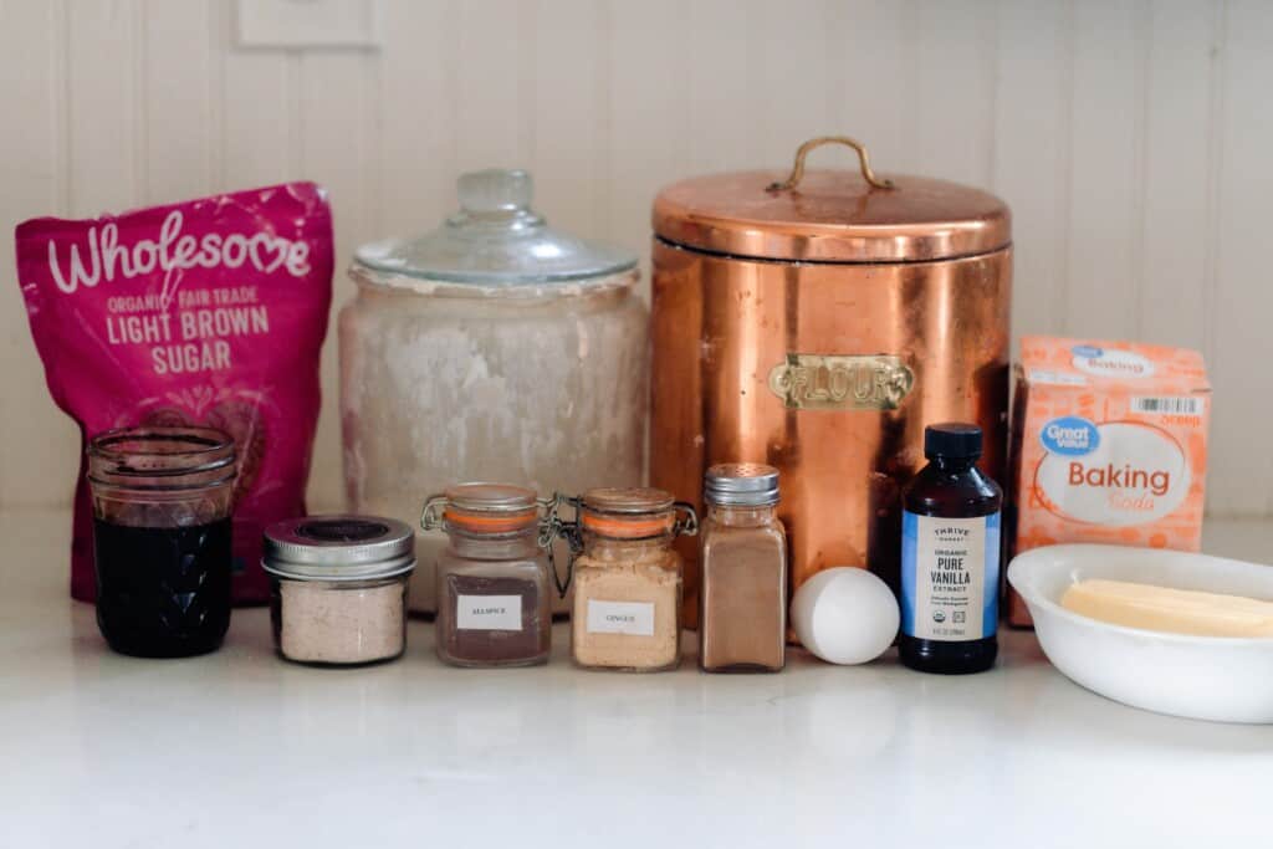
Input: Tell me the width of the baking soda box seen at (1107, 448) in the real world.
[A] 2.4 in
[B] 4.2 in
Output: [B]
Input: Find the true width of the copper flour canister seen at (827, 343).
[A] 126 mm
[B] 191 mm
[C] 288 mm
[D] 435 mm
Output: [B]
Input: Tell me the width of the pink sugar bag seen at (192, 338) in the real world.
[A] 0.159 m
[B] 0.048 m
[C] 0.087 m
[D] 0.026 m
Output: [A]
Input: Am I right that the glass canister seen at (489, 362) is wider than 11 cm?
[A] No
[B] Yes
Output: [B]
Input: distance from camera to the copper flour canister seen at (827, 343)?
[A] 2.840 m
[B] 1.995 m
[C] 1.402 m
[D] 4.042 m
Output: [C]
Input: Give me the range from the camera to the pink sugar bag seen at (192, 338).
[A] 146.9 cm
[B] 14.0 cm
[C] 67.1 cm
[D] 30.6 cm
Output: [A]
